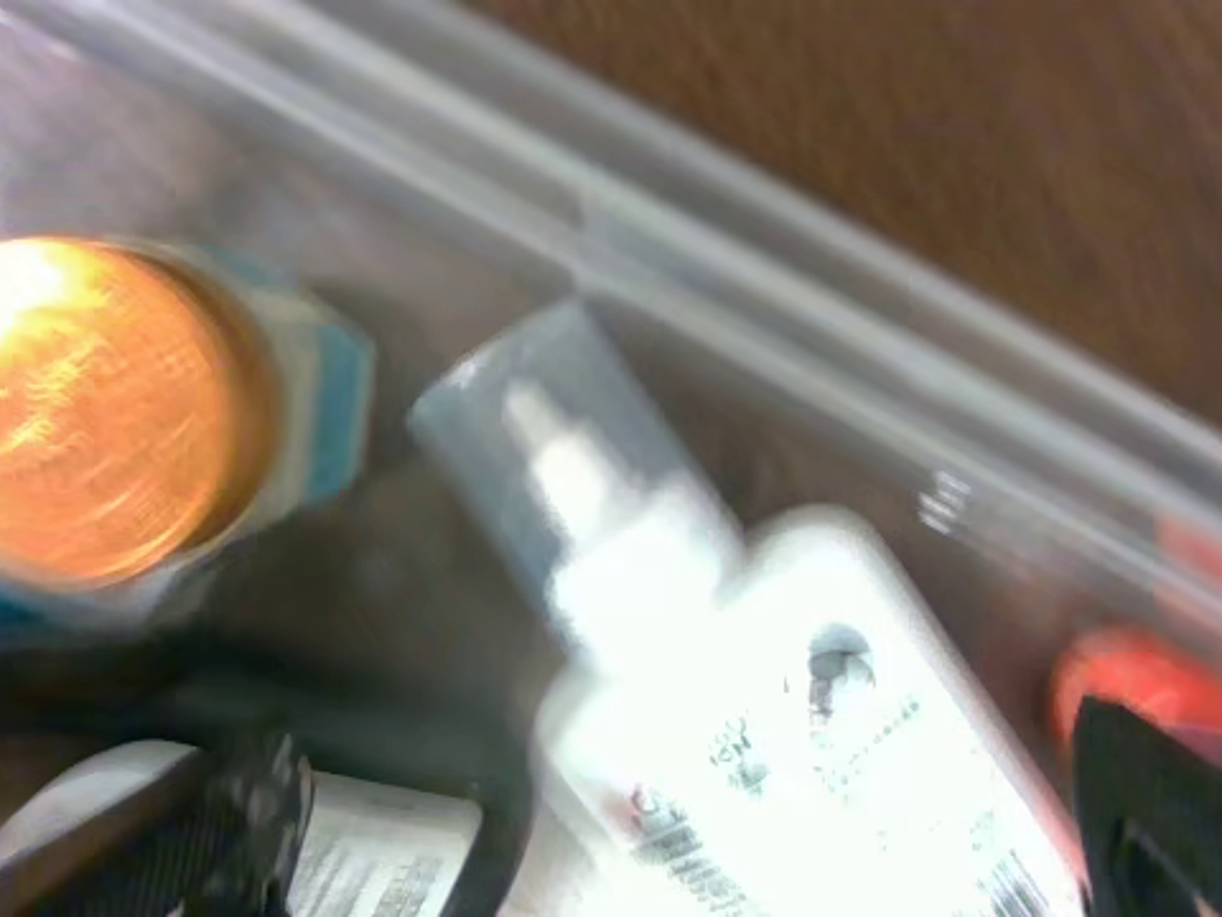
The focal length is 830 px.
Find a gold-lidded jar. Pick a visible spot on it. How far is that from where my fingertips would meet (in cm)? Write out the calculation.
Where the fingertips would meet: pixel (655, 759), depth ≈ 9.5 cm
Gold-lidded jar: pixel (100, 447), depth ≈ 9.2 cm
Ahead = object depth - fingertip depth = 9.2 - 9.5 = -0.3 cm
Right of the fingertips ≈ -6.3 cm
Down from the fingertips ≈ -3.6 cm
Straight-line distance = sqrt(ahead^2 + right^2 + down^2) = sqrt((-0.3)^2 + (-6.3)^2 + (-3.6)^2) = 7.3 cm
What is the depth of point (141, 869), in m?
0.062
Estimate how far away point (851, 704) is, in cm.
12.0
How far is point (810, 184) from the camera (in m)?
0.144
